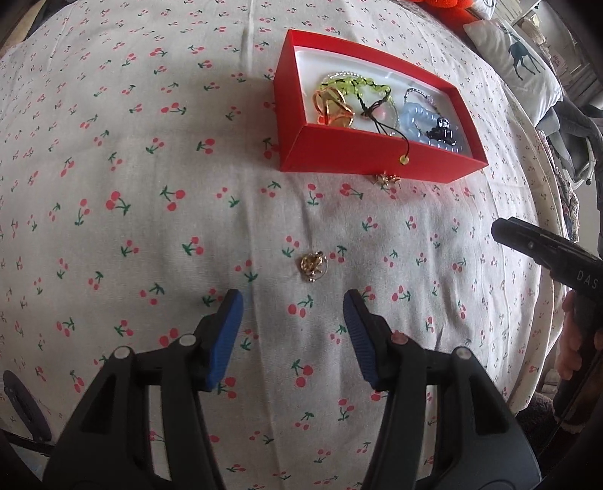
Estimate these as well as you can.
Checking: how far is the surface at (x=305, y=200) from my camera right now? Spell it out.
=> Fifteen centimetres.
depth of the surface at (x=279, y=43)
Spell it out.
=> Sixteen centimetres.
What's the spatial distance between the surface at (x=279, y=43) and the surface at (x=305, y=200)? Spell it out.
=> Sixteen centimetres.
